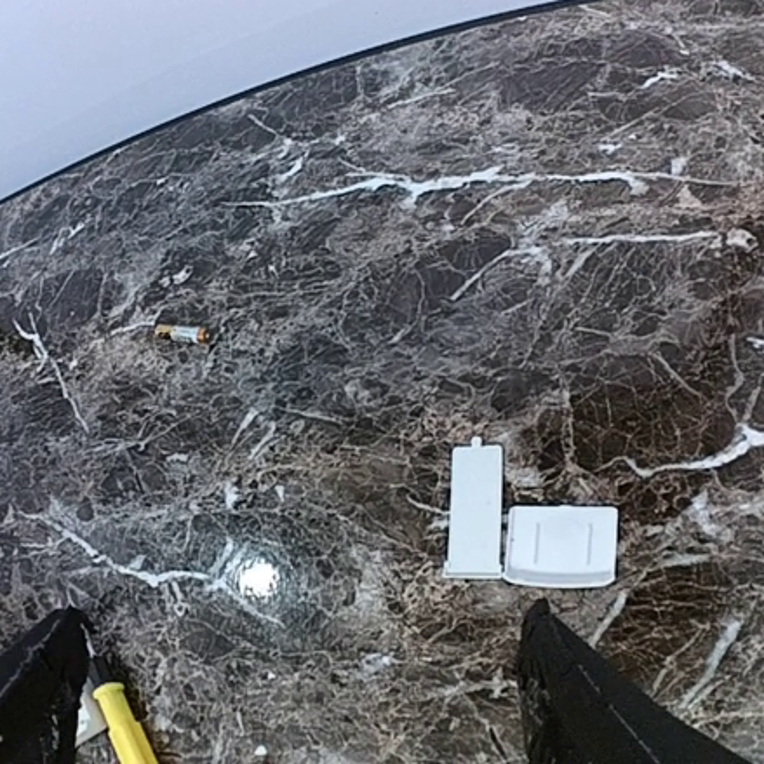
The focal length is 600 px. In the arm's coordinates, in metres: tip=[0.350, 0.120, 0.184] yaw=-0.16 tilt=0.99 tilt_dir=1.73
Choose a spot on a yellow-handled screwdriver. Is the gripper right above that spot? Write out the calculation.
Yellow-handled screwdriver: at (120, 723)
Going straight down, the gripper lands at: (479, 630)
Offset right in the image ≈ -0.191 m
Offset up in the image ≈ -0.054 m
Image right, in the arm's axes = (cos(yaw), sin(yaw)) = (cos(-0.16), sin(-0.16)) = (0.987, -0.159)
Image up, in the arm's axes = (-sin(yaw), cos(yaw)) = (0.159, 0.987)
Move = offset right * image right + offset up * image up = -0.191 * (0.987, -0.159) + (-0.054) * (0.159, 0.987) = (-0.197, -0.023) m
New position = tip + move = (0.350, 0.120) + (-0.197, -0.023) = (0.153, 0.097) m
Distance to move = sqrt((-0.197)^2 + (-0.023)^2) = 0.198 m
Lined up (within 0.02 m)? 0.198 >= 0.02, so no
